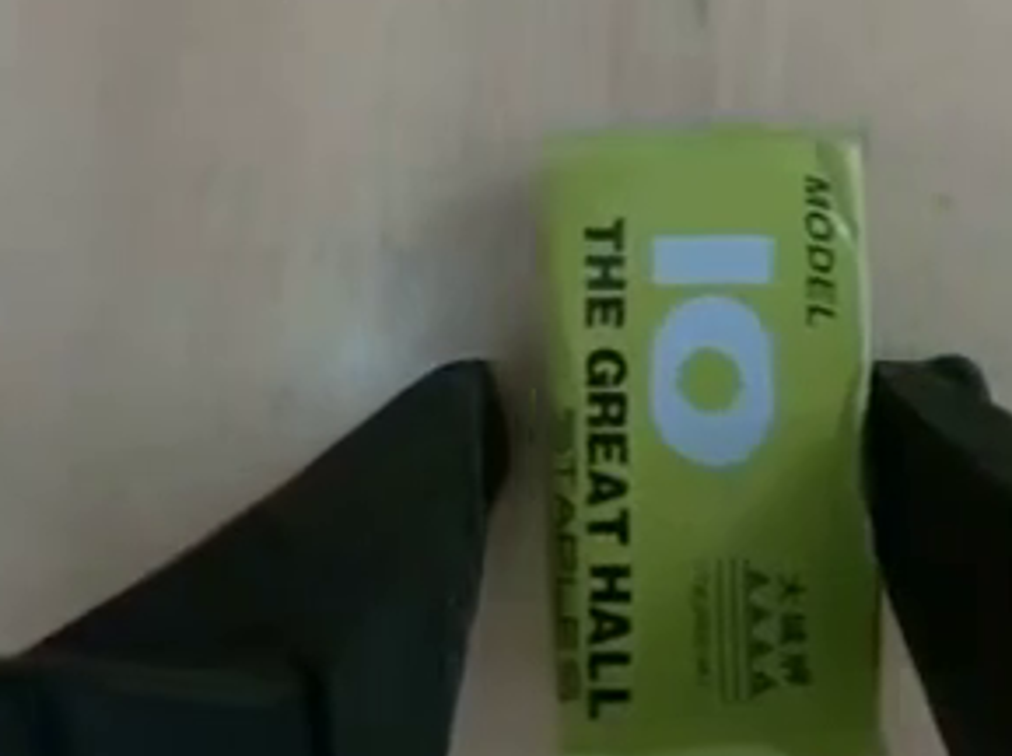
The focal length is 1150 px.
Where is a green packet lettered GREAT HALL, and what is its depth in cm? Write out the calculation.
Pixel: (705, 218)
Edges: (553, 454), (858, 445)
Apparent size = √((858 − 553)² + (454 − 445)²) = 305 px
Physical size ≈ 2.4 cm
Distance = focal length × physical size ÷ apparent size = 1150 × 2.4 ÷ 305 = 9.0 cm
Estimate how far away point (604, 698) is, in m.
0.090
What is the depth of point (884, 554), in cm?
9.8
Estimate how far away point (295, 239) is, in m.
0.105
